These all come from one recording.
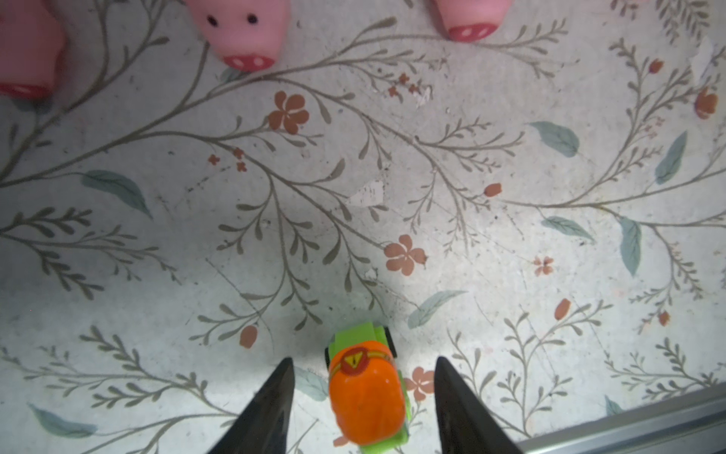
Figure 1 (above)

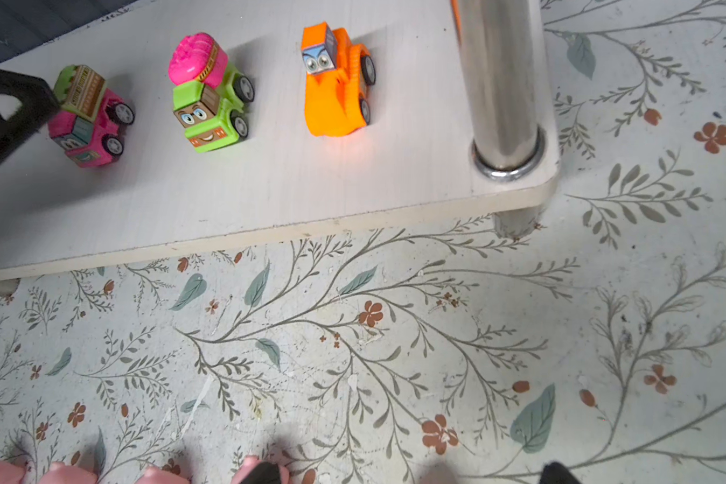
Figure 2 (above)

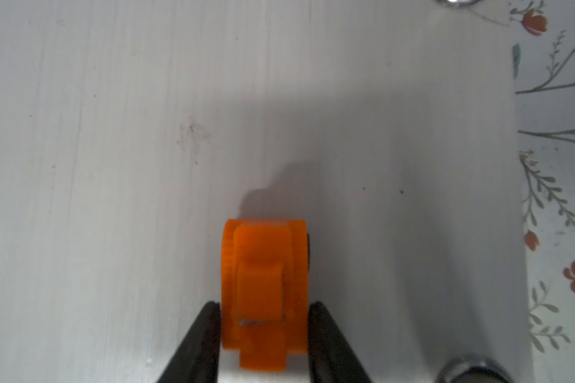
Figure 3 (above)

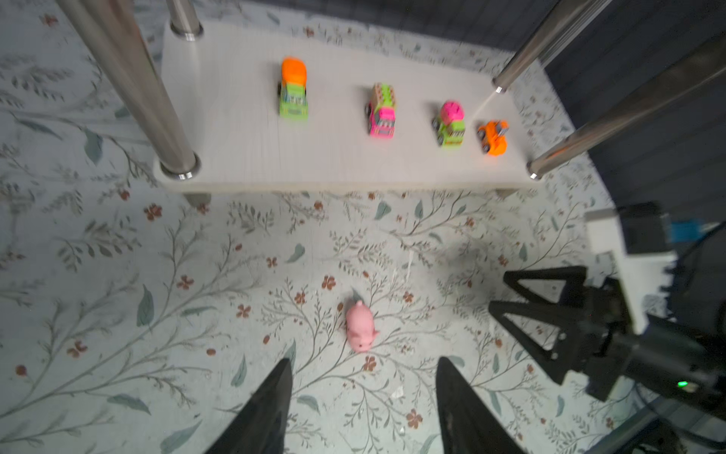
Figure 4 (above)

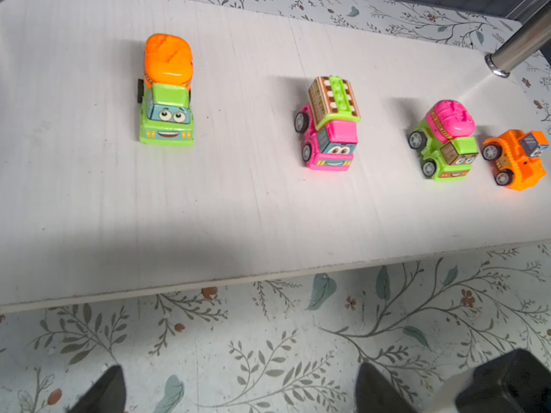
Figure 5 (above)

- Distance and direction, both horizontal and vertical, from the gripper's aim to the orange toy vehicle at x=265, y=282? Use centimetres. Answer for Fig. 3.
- 0.1 centimeters right; 2.7 centimeters up
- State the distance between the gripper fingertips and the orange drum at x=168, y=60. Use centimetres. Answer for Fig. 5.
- approx. 14.2 centimeters
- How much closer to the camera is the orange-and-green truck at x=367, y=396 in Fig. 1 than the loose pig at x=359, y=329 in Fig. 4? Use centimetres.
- 18.5 centimeters
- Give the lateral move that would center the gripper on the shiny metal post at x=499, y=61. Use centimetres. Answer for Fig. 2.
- 2.7 centimeters right
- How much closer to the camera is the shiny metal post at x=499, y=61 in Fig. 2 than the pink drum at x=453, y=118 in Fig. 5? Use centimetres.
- 11.7 centimeters
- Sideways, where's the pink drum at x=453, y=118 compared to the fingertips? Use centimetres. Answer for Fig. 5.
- 15.1 centimeters right
